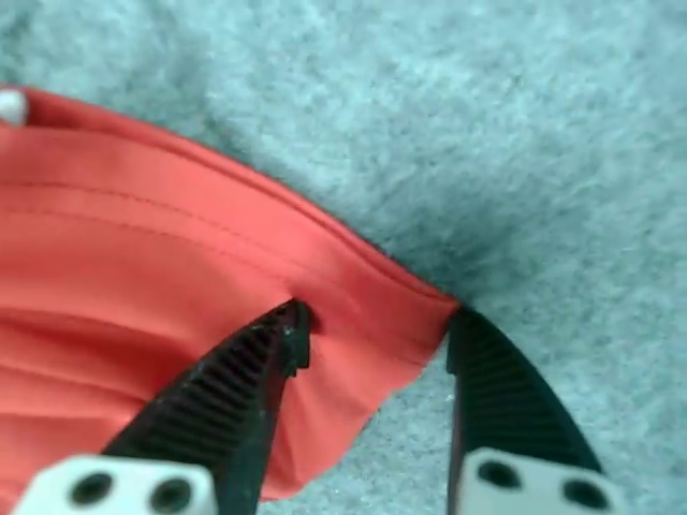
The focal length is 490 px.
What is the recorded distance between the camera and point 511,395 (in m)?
0.09

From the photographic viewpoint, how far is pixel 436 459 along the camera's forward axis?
147 millimetres

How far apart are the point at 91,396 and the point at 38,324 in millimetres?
23

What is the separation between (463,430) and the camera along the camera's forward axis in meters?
0.09

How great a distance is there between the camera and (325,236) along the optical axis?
0.10 meters

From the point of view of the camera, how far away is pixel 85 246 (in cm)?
10.5

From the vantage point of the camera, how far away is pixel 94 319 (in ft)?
0.38

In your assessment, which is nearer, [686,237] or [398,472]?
[686,237]

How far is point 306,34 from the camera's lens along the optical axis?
8.2 centimetres

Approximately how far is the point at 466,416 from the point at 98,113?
8.7cm

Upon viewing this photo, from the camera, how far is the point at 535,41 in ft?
0.27

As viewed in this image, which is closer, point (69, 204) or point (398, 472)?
point (69, 204)

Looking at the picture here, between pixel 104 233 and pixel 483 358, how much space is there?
0.273 feet

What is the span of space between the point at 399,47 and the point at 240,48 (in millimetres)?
27

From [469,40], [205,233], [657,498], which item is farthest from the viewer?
[657,498]

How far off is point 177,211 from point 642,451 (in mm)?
142

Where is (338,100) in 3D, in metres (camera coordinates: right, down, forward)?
(0.000, -0.027, 0.088)

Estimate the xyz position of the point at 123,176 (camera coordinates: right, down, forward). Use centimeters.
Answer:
(-4.2, -1.5, 9.6)

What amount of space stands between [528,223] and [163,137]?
7.4 centimetres

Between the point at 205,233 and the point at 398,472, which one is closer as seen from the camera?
the point at 205,233

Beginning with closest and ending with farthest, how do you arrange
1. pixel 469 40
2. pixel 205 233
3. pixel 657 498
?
pixel 469 40
pixel 205 233
pixel 657 498

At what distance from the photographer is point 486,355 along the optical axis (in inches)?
3.95

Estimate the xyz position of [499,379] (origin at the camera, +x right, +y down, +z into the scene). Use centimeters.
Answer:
(3.1, 2.5, 9.5)
